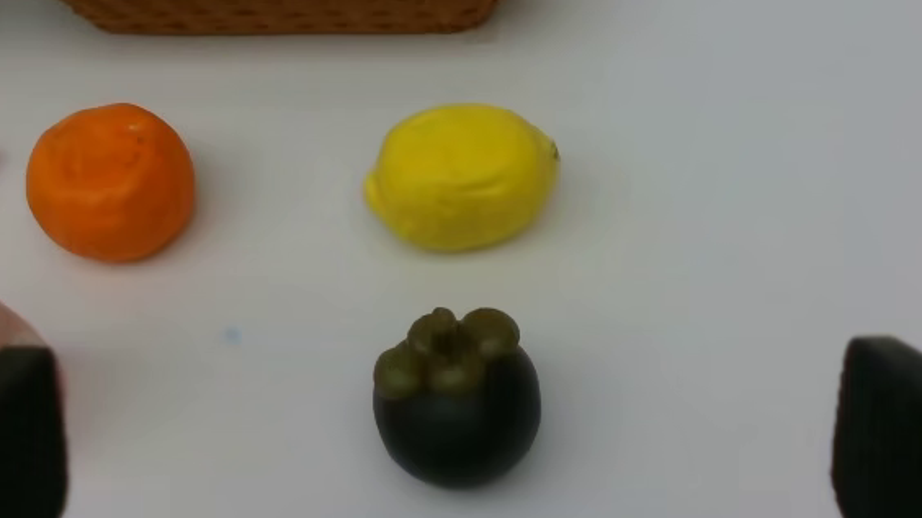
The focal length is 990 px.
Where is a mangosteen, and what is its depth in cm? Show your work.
Position in the image: (458, 396)
Edges: (456, 317), (456, 487)
Size in pixels = 487 - 317 = 170 px
Actual size: about 6.0 cm
Distance = focal length * actual size / size in pixels = 990 * 6.0 / 170 = 34.9 cm
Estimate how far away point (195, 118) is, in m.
0.53
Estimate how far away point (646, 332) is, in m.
0.43
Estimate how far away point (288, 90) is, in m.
0.54
